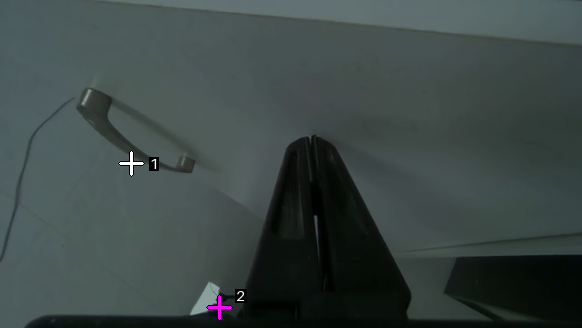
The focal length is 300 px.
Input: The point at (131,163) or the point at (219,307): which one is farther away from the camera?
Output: The point at (131,163).
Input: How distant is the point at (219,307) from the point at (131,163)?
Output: 18.7 inches.
